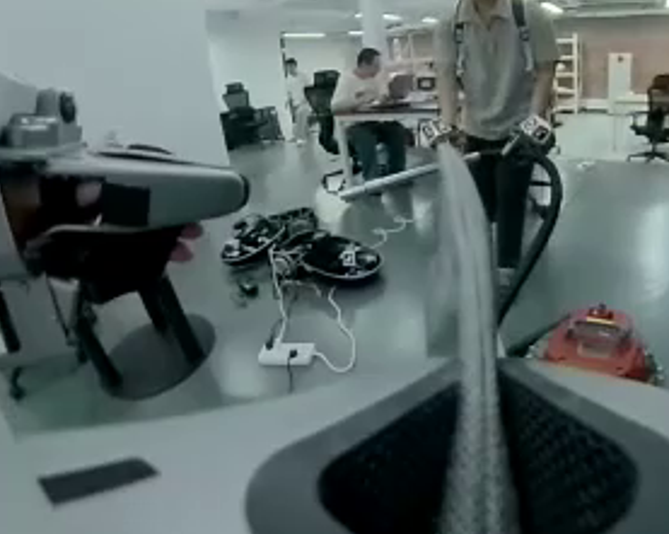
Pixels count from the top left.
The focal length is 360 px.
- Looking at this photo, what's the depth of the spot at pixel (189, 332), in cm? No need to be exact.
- Close to 170 centimetres.
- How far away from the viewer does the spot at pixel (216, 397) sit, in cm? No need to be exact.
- The spot at pixel (216, 397) sits about 148 centimetres away.
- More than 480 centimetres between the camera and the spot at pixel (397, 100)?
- no
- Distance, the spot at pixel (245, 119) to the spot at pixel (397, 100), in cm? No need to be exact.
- Straight line: 457 centimetres.
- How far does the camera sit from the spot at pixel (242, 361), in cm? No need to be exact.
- That's 163 centimetres.
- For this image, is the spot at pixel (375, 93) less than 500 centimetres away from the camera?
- yes
